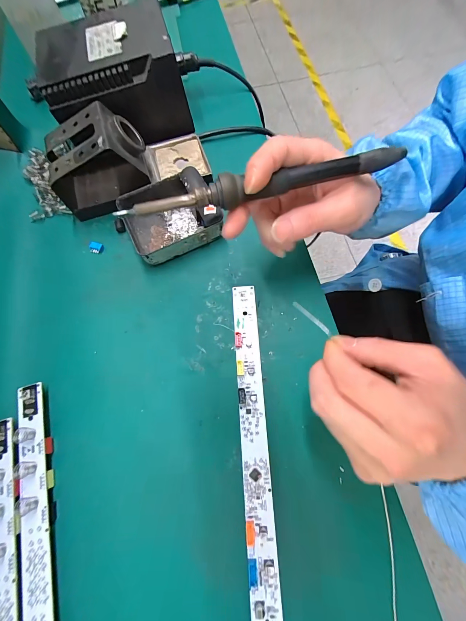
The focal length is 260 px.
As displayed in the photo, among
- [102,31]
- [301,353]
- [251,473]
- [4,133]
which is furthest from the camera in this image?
[4,133]

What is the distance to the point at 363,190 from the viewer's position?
197 mm

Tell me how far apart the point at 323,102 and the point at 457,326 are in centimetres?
160.2

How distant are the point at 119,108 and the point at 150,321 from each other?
0.759 ft

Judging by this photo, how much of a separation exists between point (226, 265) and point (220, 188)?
0.348ft

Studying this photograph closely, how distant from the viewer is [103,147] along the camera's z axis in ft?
0.786

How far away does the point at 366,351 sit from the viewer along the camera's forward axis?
175 mm

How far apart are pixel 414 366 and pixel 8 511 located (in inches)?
12.11

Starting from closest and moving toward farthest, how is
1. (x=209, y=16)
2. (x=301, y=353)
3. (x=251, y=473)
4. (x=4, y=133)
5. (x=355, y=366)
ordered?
(x=355, y=366) → (x=251, y=473) → (x=301, y=353) → (x=4, y=133) → (x=209, y=16)

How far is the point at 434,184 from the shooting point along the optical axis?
288 millimetres

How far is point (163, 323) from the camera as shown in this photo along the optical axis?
25.7cm

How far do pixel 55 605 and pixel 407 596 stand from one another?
10.81 inches

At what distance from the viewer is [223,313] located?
10.22 inches

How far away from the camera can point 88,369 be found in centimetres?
25.0

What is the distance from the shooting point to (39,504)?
0.662ft

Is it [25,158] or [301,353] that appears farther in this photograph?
[25,158]

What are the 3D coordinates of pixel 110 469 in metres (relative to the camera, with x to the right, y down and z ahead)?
(-0.106, 0.138, 0.227)

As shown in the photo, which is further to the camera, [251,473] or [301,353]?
[301,353]

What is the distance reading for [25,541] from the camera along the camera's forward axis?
0.195 m

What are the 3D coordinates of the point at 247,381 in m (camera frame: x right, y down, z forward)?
(0.013, 0.061, 0.228)

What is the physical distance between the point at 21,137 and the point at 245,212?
1.104ft

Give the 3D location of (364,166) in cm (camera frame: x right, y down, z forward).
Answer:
(9.2, -10.0, 18.3)

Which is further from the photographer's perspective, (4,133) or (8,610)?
(4,133)
